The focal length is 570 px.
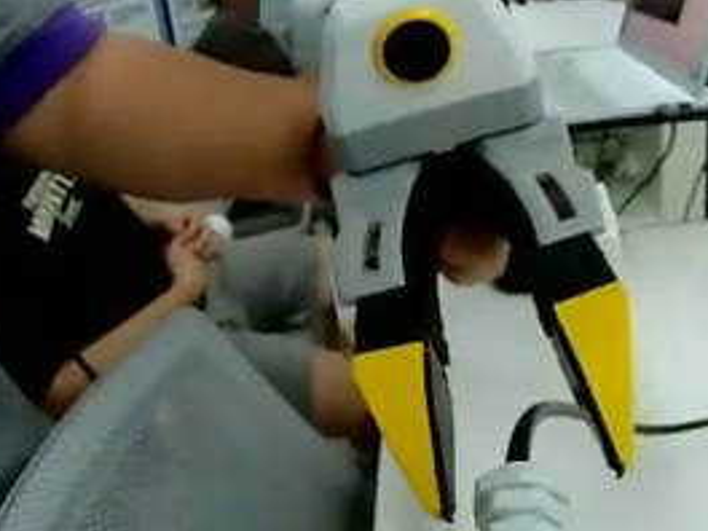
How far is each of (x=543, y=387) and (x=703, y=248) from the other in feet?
0.886

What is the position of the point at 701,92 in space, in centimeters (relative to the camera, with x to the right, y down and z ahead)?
(34.4, -18.4, 48.2)

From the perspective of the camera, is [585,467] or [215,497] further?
[585,467]

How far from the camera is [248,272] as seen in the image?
112.3 centimetres

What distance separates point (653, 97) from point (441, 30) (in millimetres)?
447

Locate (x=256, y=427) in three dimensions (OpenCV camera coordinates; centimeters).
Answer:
(-6.3, 9.7, 33.7)

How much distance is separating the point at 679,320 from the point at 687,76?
275 mm

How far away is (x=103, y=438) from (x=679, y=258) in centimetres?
53.0

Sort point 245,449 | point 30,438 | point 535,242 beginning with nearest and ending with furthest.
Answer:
point 535,242 < point 30,438 < point 245,449

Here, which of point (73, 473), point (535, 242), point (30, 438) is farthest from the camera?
point (30, 438)

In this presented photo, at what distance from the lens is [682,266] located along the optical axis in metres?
0.497

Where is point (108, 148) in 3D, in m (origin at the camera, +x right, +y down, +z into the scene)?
(-0.153, -0.069, 0.320)

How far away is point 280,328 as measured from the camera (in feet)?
3.745

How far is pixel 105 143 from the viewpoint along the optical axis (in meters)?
0.319

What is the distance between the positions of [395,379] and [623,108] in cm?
47.6

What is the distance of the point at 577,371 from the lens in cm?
14.1

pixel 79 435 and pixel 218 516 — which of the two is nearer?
pixel 79 435

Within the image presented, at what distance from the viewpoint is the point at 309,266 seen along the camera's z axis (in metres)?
1.164

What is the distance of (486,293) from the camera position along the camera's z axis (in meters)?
0.540

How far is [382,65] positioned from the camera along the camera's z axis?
18.2 centimetres

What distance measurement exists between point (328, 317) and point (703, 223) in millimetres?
760

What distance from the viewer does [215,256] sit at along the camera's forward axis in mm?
985
